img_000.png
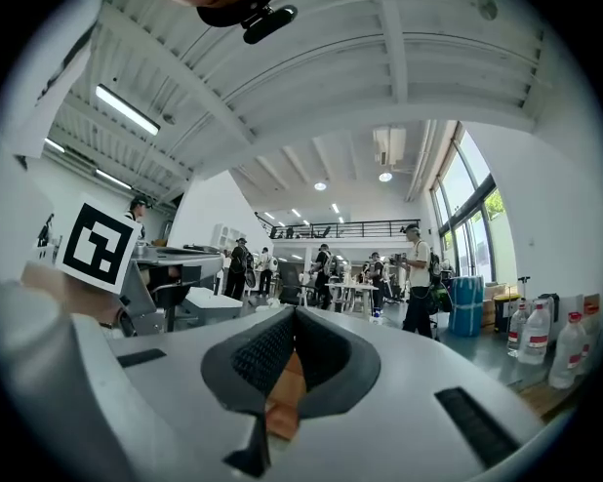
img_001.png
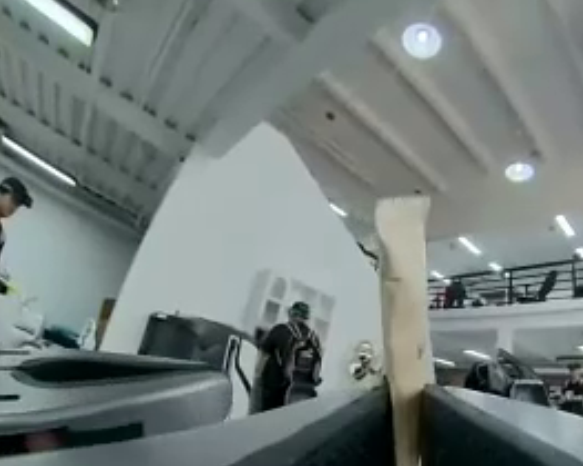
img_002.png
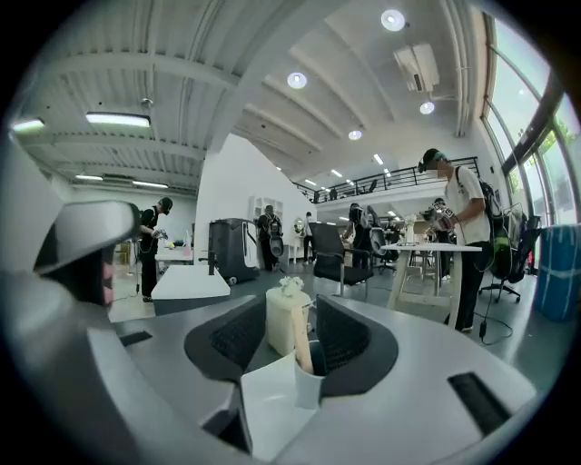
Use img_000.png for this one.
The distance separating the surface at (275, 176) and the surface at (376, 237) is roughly 5.32 metres.
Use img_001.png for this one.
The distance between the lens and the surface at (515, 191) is 5.56 metres.
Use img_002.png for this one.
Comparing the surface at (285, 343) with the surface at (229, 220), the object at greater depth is the surface at (229, 220).
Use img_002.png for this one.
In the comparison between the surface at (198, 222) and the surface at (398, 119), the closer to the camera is the surface at (198, 222).
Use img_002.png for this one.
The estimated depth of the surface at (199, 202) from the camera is 2.11 metres.
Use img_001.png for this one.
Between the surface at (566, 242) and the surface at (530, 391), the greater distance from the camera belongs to the surface at (566, 242).
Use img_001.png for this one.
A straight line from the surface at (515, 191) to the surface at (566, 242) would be 1.47 metres long.
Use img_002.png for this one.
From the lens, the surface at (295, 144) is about 6.16 metres away.
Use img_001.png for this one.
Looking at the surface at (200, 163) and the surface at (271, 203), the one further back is the surface at (271, 203).
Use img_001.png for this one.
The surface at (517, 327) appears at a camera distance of 4.49 metres.
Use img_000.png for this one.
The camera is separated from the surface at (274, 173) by 6.59 metres.
